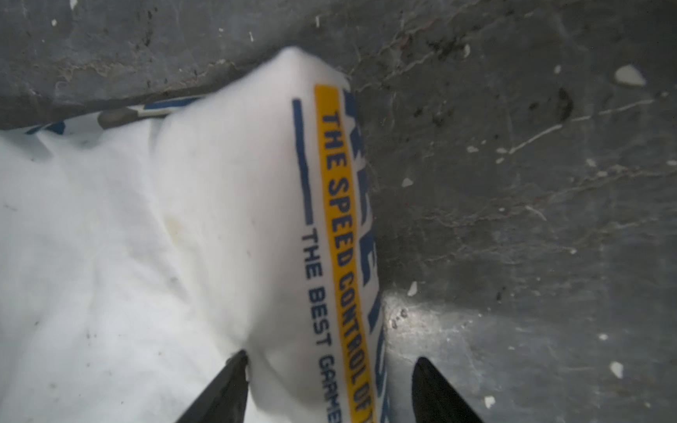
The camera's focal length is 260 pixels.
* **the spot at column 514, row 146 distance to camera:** 99 millimeters
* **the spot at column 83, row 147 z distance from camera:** 120 millimeters
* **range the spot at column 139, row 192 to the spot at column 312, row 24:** 98 millimeters
